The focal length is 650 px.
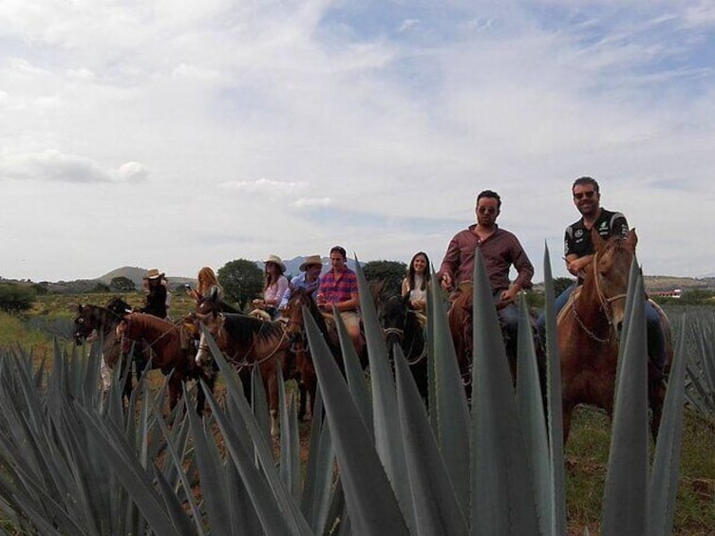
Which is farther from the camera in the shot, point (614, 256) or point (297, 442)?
point (614, 256)

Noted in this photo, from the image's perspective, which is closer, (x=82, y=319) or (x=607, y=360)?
(x=607, y=360)

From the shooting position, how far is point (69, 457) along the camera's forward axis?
226 centimetres

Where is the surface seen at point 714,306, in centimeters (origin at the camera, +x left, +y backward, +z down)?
(-1290, -2365, 141)

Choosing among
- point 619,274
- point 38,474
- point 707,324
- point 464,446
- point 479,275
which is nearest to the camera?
point 479,275

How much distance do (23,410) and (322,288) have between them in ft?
17.2

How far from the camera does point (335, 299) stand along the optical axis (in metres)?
8.30

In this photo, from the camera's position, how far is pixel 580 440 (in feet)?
20.9

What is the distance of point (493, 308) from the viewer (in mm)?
603

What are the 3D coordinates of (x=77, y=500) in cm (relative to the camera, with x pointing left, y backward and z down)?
(98, -228, 81)

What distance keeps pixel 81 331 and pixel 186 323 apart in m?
1.78

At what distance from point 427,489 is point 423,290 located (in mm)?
6767

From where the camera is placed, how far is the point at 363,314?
30.5 inches

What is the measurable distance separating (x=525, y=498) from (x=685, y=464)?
18.8 ft

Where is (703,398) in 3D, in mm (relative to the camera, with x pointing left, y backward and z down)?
(-3603, -6824, 1367)

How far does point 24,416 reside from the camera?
2.67 m

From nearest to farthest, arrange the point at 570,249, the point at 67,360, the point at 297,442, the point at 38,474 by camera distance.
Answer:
the point at 297,442 < the point at 38,474 < the point at 67,360 < the point at 570,249

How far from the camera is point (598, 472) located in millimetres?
5340

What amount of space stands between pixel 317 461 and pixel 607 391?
3.78 m

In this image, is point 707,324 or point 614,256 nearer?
point 614,256

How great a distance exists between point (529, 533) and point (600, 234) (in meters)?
4.67

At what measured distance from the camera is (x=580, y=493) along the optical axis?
4777 millimetres

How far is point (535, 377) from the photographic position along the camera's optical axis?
849mm
